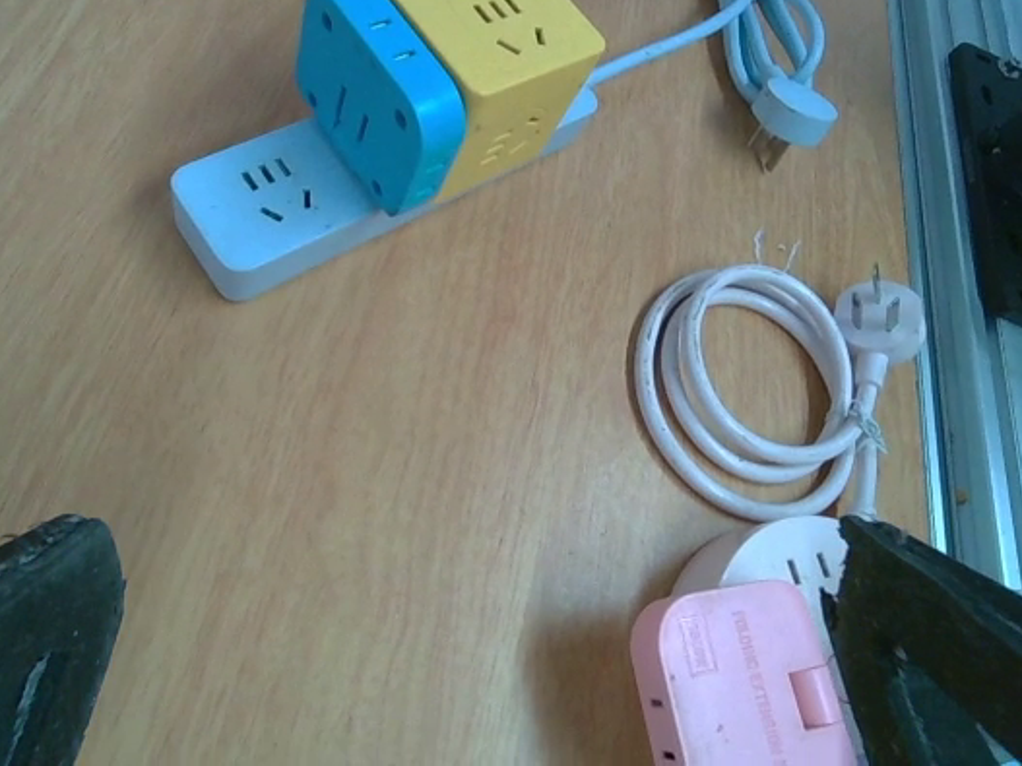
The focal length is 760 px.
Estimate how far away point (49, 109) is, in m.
0.27
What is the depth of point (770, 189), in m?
0.37
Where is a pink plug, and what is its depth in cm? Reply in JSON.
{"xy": [735, 679], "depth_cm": 20.7}
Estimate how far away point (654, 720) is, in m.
0.21
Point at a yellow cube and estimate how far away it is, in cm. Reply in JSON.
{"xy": [491, 39], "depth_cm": 23.1}
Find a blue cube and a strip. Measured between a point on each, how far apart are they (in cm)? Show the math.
Blue cube: pixel (361, 90), depth ≈ 23.0 cm
Strip: pixel (264, 210), depth ≈ 24.9 cm
Difference in the image plane ≈ 4.9 cm
Depth difference = 24.9 - 23.0 = 1.9 cm
Straight-line distance = sqrt(difference in the image plane^2 + depth difference^2) = sqrt(4.9^2 + 1.9^2) = 5.3 cm
